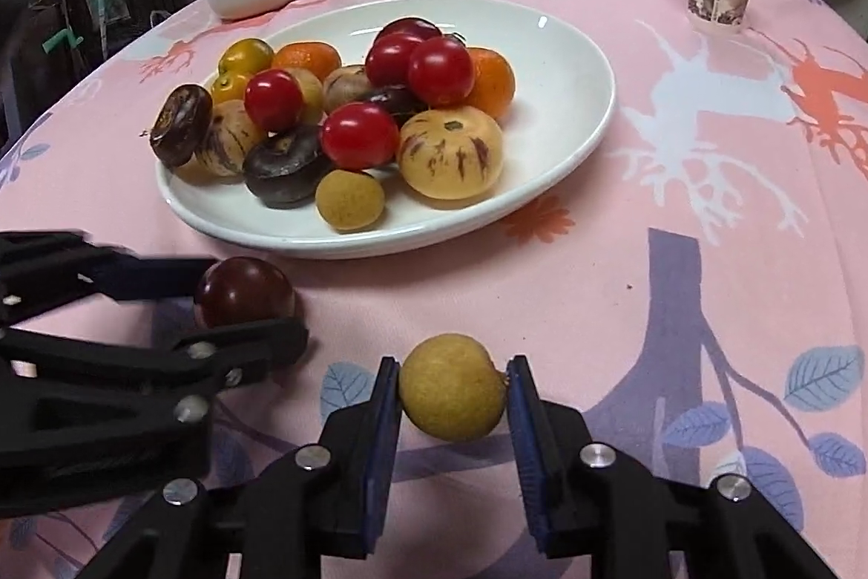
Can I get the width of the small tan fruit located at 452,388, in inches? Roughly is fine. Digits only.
1
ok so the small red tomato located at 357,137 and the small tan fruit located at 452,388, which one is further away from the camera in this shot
small red tomato
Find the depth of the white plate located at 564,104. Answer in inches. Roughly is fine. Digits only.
9
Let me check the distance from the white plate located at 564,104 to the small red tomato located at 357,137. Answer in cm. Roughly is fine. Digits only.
12
